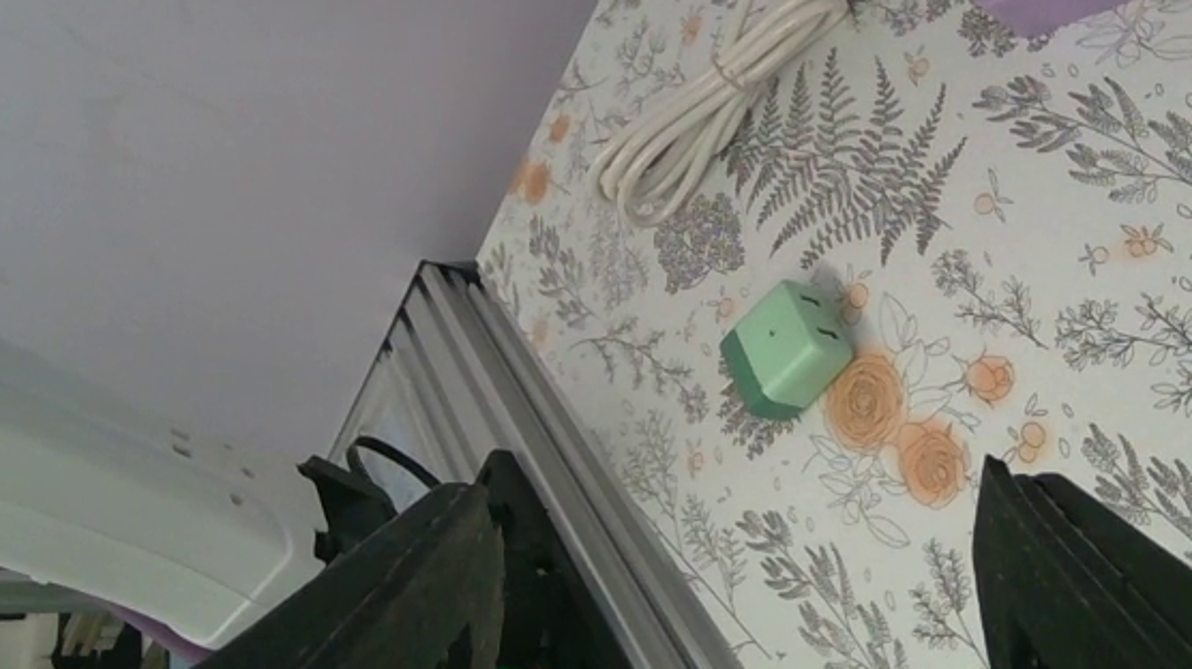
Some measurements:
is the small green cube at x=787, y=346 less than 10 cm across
Yes.
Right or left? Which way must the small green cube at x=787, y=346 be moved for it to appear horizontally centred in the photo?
Left.
